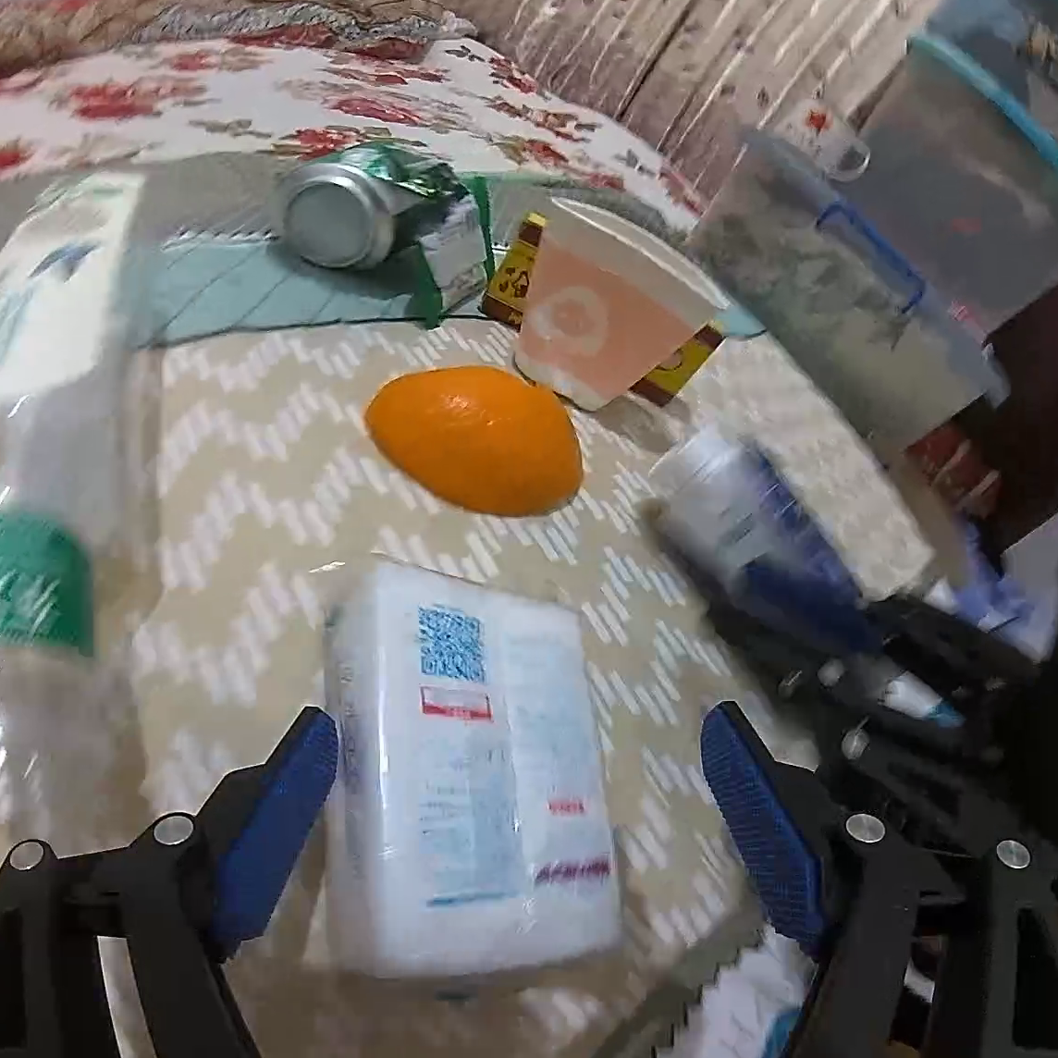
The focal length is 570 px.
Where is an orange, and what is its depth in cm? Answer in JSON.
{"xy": [488, 441], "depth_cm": 19.5}
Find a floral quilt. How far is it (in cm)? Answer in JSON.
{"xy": [468, 107], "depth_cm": 81.9}
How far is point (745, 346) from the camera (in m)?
0.471
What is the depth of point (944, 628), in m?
0.193
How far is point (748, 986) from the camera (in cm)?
15.0
